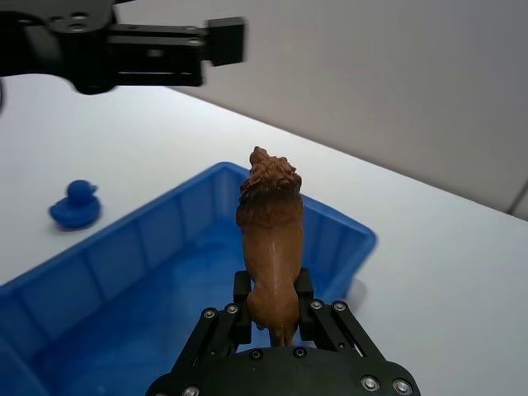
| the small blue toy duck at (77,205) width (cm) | 4.1 |
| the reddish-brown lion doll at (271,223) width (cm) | 2.9 |
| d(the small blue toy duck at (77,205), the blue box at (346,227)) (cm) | 28.8 |
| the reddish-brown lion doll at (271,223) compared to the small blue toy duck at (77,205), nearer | reddish-brown lion doll |
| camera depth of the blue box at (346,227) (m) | 0.285 |
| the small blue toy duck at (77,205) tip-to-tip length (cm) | 5.8 |
